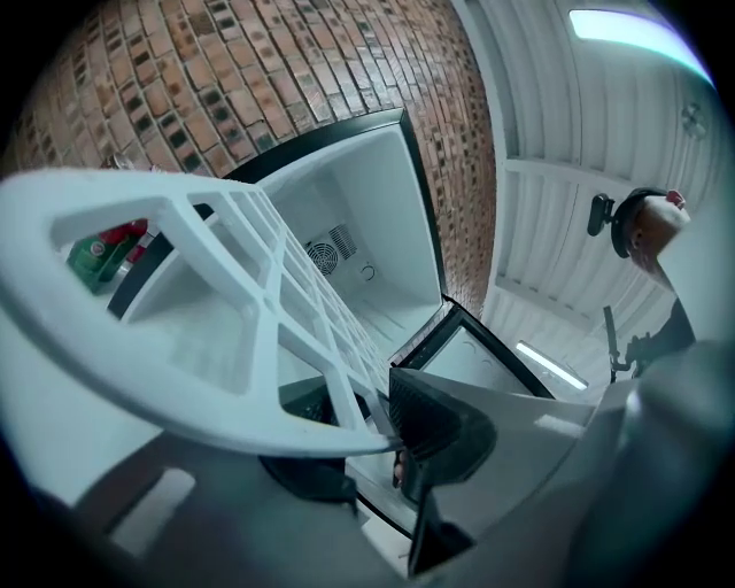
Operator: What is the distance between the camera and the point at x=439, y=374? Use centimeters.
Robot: 33.0
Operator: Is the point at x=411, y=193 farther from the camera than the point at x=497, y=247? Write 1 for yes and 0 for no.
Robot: 0
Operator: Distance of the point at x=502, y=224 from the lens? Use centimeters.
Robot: 138.1
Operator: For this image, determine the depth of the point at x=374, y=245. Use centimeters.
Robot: 44.0
